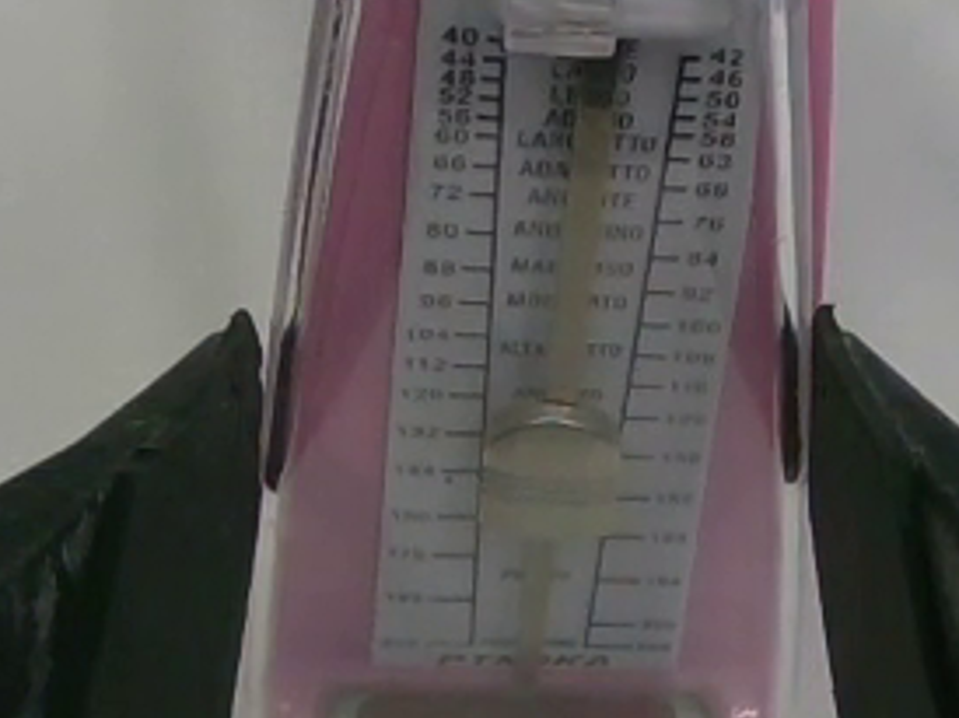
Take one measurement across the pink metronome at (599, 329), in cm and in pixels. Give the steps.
Real size ≈ 5.5 cm
Endpoints: (279, 307), (803, 344)
Size in pixels = √((803 − 279)² + (344 − 307)²) = 525 px
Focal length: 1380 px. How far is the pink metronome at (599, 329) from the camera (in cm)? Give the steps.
Depth = focal length × real size / size in pixels = 1380 × 5.5 / 525 = 14.5 cm
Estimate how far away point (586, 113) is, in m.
0.128
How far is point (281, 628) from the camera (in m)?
0.153
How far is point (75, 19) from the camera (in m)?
0.361
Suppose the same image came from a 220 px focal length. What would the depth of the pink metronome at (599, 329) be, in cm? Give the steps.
Depth = focal length × real size / size in pixels = 220 × 5.5 / 525 = 2.3 cm
